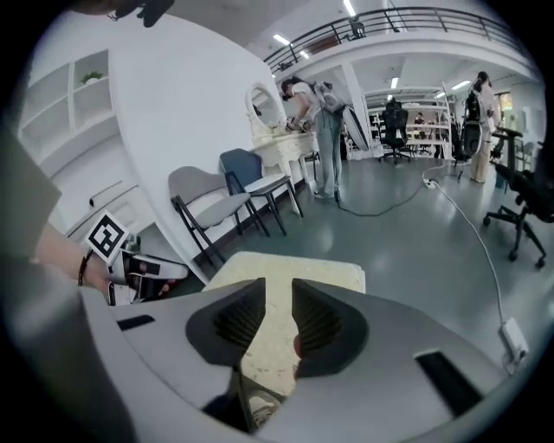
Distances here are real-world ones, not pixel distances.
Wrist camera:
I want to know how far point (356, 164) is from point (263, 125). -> That's roughly 2.14 meters.
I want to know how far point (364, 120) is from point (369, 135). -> That's roughly 0.37 meters.
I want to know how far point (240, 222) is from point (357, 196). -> That's roughly 1.30 meters.
